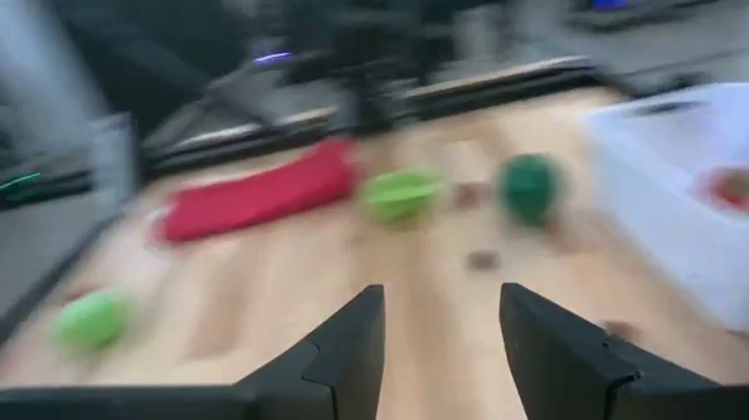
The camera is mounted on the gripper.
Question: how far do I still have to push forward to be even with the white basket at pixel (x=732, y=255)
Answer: About 12.3 cm.

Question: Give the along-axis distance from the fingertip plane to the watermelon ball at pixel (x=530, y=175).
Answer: 25.3 cm forward.

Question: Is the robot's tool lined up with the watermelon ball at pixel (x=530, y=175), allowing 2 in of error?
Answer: no

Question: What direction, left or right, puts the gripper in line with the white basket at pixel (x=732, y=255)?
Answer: Right, no doubt.

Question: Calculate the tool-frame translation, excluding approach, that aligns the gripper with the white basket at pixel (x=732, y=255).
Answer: Move the gripper 18.2 cm right and 4.3 cm down.

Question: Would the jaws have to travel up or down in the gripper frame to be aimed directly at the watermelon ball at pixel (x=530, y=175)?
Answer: It's down in the gripper's frame.

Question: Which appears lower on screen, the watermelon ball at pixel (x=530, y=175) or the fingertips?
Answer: In the frame, the fingertips appear lower than the watermelon ball at pixel (x=530, y=175).

